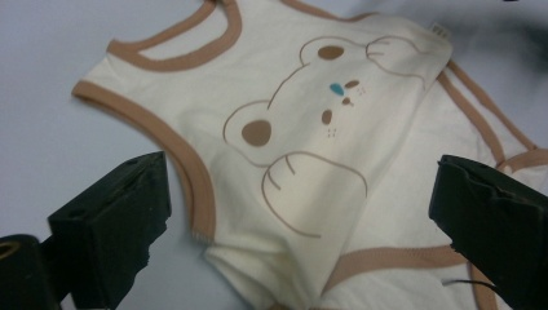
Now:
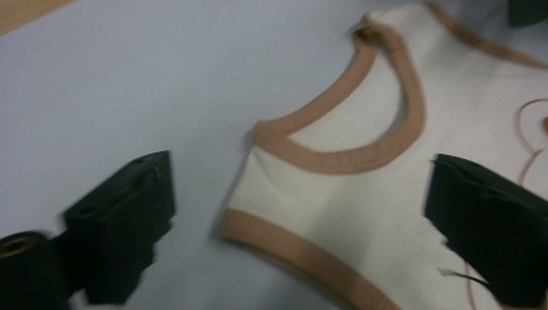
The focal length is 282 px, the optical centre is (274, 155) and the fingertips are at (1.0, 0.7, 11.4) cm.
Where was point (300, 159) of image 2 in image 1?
[139, 62]
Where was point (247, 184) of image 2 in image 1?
[98, 69]
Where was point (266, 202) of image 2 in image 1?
[108, 79]
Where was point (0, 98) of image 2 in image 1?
out of view
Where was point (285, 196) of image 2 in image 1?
[123, 79]
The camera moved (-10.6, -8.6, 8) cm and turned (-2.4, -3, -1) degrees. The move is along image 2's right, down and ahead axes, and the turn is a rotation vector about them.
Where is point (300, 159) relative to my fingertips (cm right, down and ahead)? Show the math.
In image 1: (139, 62)
Lens distortion: small
Corrected for the turn = (139, 62) rotated by (2.4, 3, 1) degrees = (157, 49)
Shift in x = 157 - 300 = -143 px
Pixels from centre = 157 - 274 = -117 px
Depth = (focal length × move right - pixels from centre × move ahead) / shift = (282 × (-10.6) - (-117) × 8) / (-143) = (-2989.2 - (-936)) / (-143) = -2053.2 / (-143) = 14.4 cm
Right of the camera = (x - centre x) × depth / focal length = (300 - 274) × 14.4 / 282 = 1.3 cm
Down from the camera = (y - centre y) × depth / focal length = (159 - 155) × 14.4 / 282 = 0.2 cm
From the fingertips = (right, down, depth) - fingertips = (1.3, 0.2, 14.4) - (1.0, 0.7, 11.4) = (0.3, -0.5, 3.0) cm
Between the fingers? no
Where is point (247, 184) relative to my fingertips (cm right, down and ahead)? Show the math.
In image 1: (98, 69)
Lens distortion: small
Corrected for the turn = (98, 69) rotated by (2.4, 3, 1) degrees = (117, 56)
Shift in x = 117 - 247 = -130 px
Pixels from centre = 117 - 274 = -157 px
Depth = (focal length × move right - pixels from centre × move ahead) / shift = (282 × (-10.6) - (-157) × 8) / (-130) = (-2989.2 - (-1256)) / (-130) = -1733.2 / (-130) = 13.3 cm
Right of the camera = (x - centre x) × depth / focal length = (247 - 274) × 13.3 / 282 = -1.3 cm
Down from the camera = (y - centre y) × depth / focal length = (184 - 155) × 13.3 / 282 = 1.4 cm
From the fingertips = (right, down, depth) - fingertips = (-1.3, 1.4, 13.3) - (1.0, 0.7, 11.4) = (-2.3, 0.7, 1.9) cm
Between the fingers? no
